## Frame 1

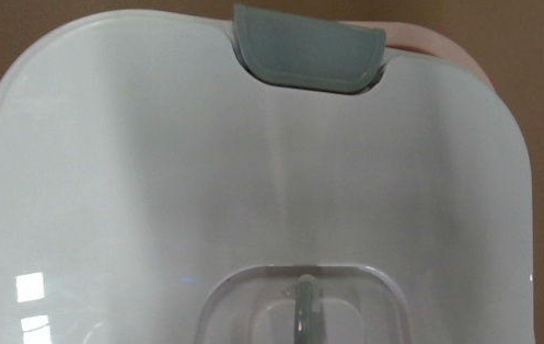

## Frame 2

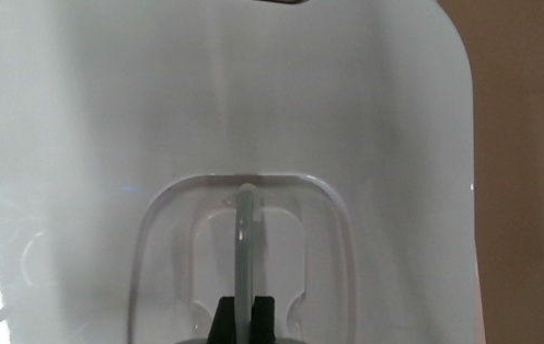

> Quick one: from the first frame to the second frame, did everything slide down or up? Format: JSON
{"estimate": "up"}
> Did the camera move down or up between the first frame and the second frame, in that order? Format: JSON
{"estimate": "down"}
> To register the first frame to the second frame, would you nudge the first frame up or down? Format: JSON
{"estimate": "up"}
